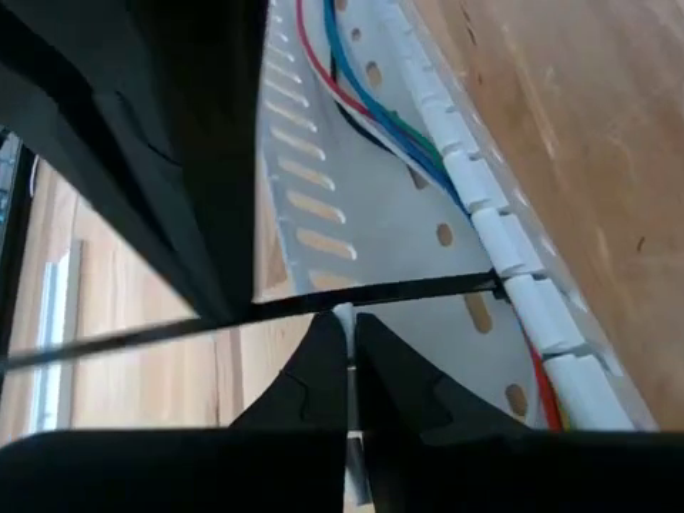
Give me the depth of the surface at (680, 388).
Approximately 88 mm
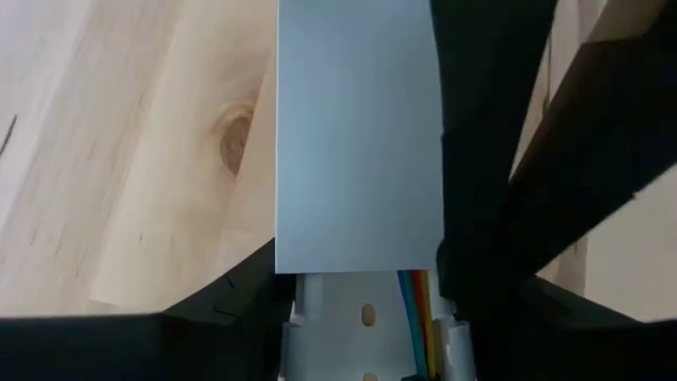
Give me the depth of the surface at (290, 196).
Approximately 81 mm
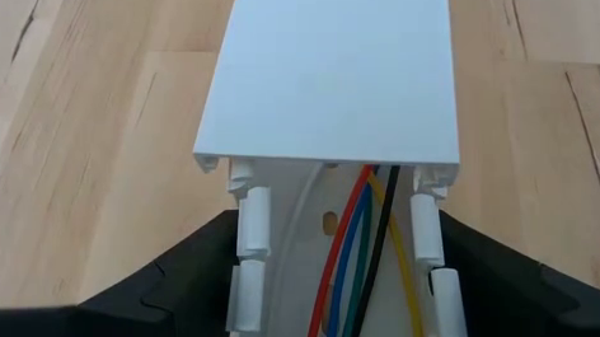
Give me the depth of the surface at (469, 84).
Approximately 130 mm
